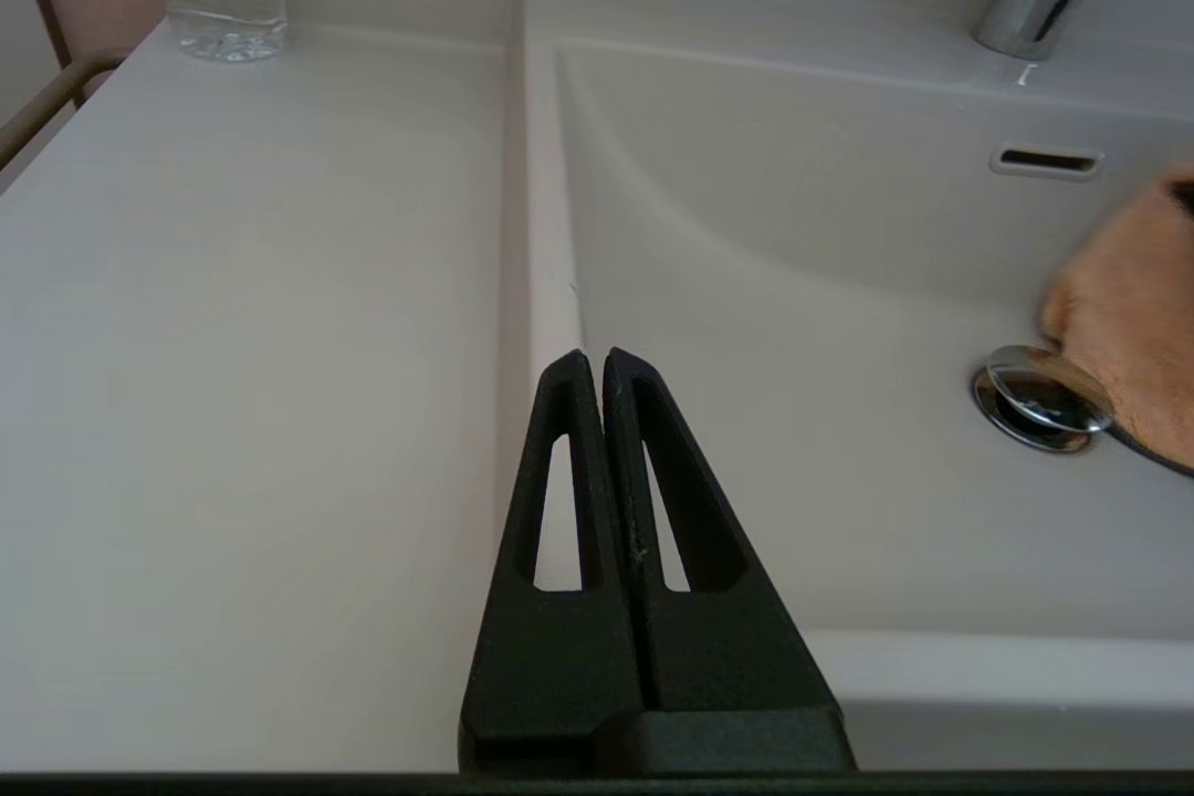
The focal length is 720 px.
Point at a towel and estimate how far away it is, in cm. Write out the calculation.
Pixel: (1145, 333)
Edges: (1139, 192), (1139, 449)
Apparent size = 449 - 192 = 257 px
Real size ~ 14.9 cm
Distance from the camera = focal length * real size / apparent size = 720 * 14.9 / 257 = 41.7 cm
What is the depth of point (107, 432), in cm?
23.8
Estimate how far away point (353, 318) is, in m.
0.290
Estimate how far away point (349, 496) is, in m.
0.234
